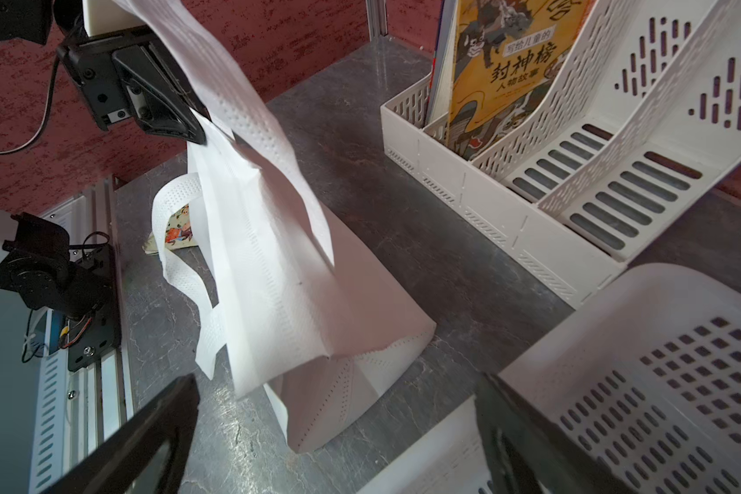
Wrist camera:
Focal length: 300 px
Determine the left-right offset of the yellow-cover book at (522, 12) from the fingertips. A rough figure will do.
Right by 18 cm

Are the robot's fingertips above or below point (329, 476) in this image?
Above

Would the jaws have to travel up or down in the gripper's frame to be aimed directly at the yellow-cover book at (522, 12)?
Up

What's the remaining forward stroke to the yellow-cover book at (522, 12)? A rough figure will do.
28 cm

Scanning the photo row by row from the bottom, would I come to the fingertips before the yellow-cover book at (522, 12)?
Yes

